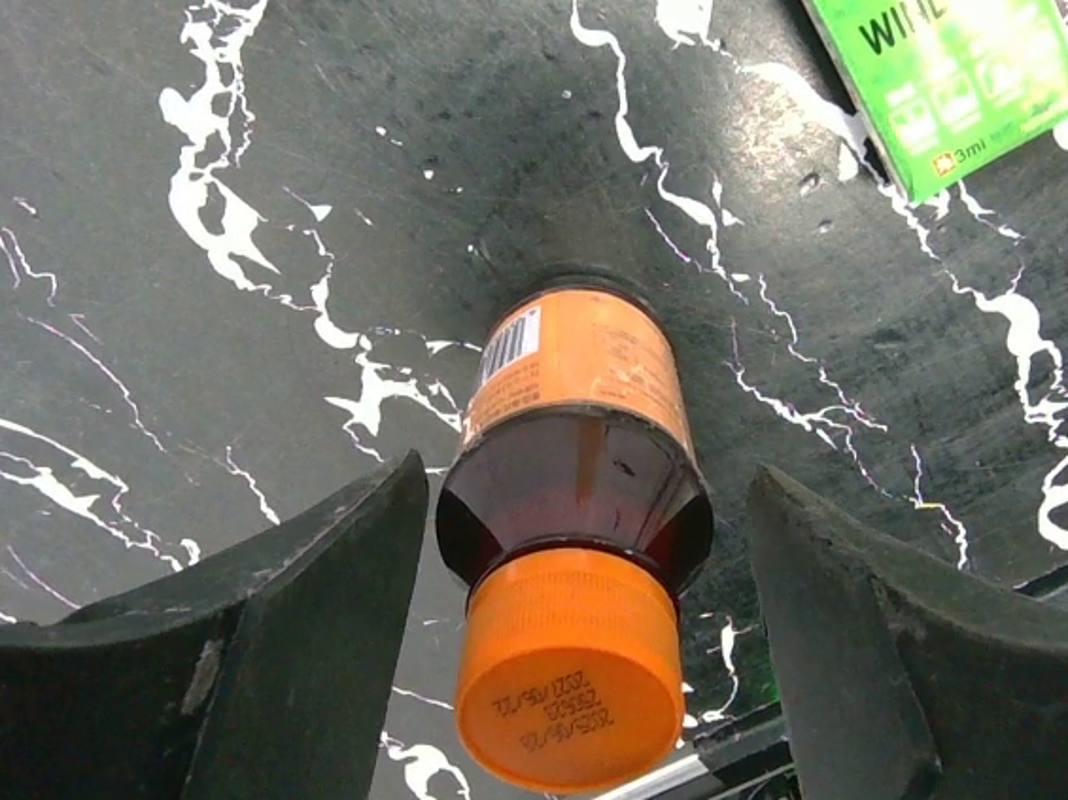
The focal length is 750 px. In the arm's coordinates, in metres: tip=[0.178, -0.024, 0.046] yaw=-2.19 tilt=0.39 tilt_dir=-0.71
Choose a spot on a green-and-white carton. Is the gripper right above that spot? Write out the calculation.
Green-and-white carton: pixel (938, 21)
Going straight down, the gripper lands at: (582, 481)
Gap right in the image ≈ 0.061 m
Gap up in the image ≈ 0.084 m
Image right, in the arm's axes = (cos(yaw), sin(yaw)) = (cos(-2.19), sin(-2.19)) = (-0.580, -0.814)
Image up, in the arm's axes = (-sin(yaw), cos(yaw)) = (0.814, -0.580)
Move = gap right × image right + gap up × image up = 0.061 × (-0.580, -0.814) + 0.084 × (0.814, -0.580) = (0.033, -0.098) m
New position = tip + move = (0.178, -0.024) + (0.033, -0.098) = (0.211, -0.122) m
Length of the move = √(0.033² + (-0.098)²) = 0.103 m
Lined up (within 0.02 m)? 0.103 ≥ 0.02, so no
